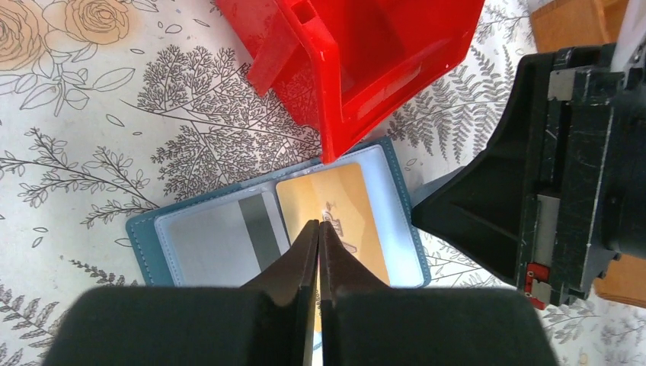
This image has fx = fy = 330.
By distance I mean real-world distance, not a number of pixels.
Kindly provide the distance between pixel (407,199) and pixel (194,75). approximately 14.5 cm
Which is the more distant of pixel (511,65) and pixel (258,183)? pixel (511,65)
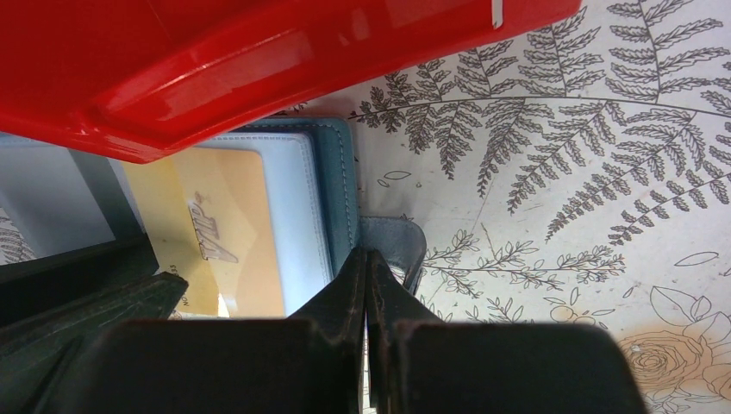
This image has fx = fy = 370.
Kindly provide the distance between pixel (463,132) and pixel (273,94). approximately 6.2 cm
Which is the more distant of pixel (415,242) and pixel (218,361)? pixel (415,242)
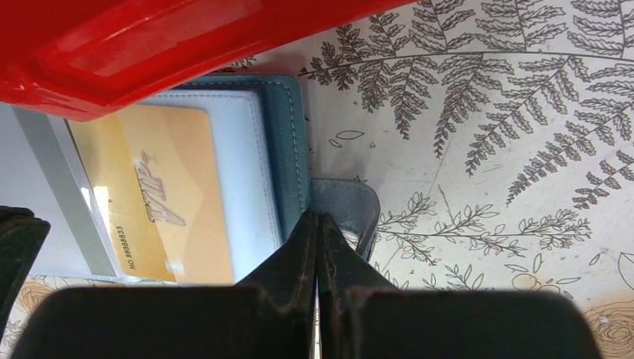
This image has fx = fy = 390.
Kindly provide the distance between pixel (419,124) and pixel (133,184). approximately 10.8 cm
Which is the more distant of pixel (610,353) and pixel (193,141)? pixel (610,353)
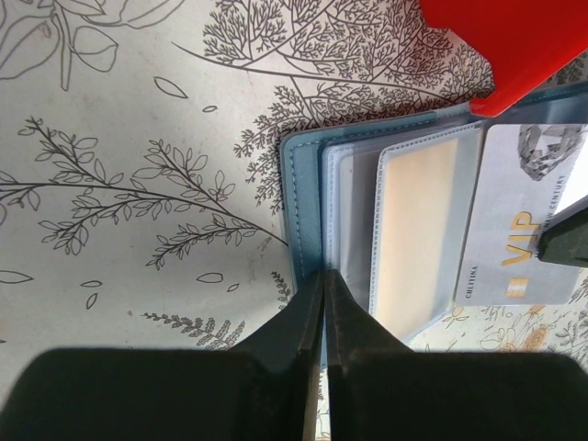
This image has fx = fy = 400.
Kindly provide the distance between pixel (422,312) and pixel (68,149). approximately 14.2 cm
